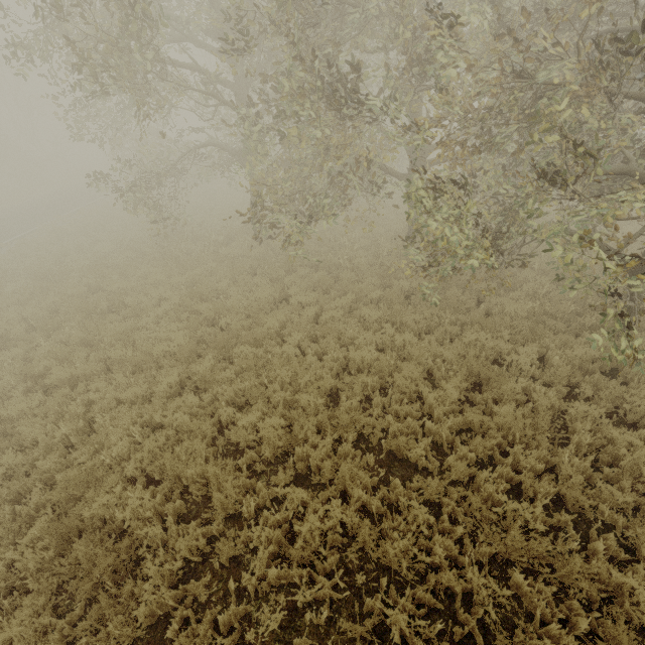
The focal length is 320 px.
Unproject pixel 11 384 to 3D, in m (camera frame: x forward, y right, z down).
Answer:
(7.84, -7.55, 1.51)

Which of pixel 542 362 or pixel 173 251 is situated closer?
pixel 542 362

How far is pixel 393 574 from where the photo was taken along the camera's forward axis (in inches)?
171

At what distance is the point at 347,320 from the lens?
29.3 ft

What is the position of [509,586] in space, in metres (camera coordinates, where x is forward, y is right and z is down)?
(4.16, 2.41, 3.40)

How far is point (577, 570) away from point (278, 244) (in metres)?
13.1

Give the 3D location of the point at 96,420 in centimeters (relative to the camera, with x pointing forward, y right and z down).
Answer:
(651, -457, 198)

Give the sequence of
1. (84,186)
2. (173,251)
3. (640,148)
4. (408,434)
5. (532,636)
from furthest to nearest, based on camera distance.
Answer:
(84,186) > (173,251) > (640,148) > (408,434) > (532,636)

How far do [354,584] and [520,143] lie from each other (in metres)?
8.39

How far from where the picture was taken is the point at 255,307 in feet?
31.1

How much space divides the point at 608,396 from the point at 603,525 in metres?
2.48

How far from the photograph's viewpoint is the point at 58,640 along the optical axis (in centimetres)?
392

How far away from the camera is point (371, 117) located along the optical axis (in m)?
6.76

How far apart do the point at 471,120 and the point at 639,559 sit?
6.71 meters

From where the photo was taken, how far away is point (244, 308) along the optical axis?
32.8 feet

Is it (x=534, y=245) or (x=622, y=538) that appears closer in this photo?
(x=622, y=538)

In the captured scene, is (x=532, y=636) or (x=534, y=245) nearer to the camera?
(x=532, y=636)

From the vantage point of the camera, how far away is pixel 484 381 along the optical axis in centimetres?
659

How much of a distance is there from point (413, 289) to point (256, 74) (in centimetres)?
974

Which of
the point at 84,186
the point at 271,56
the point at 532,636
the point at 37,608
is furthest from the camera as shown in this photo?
the point at 84,186

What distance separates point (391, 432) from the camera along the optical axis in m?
5.99

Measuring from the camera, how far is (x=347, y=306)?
9.52m
